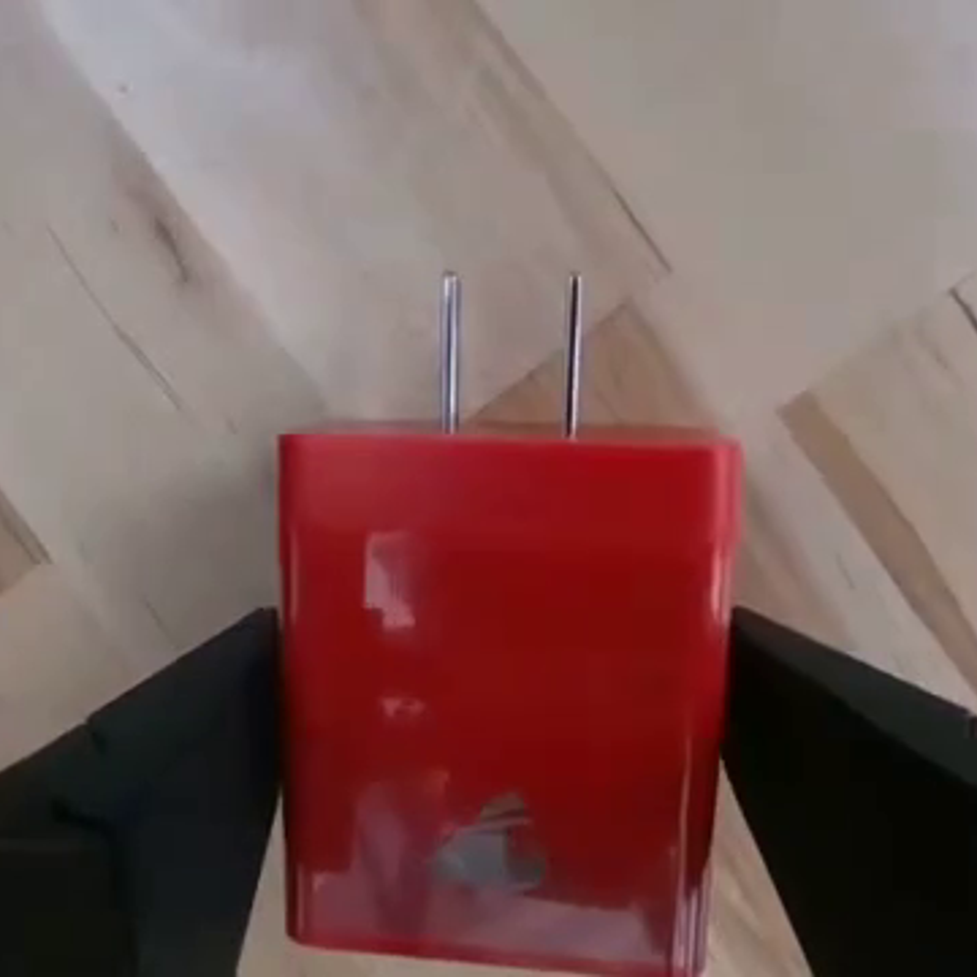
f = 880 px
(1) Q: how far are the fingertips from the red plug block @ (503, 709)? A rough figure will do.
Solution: 1 in
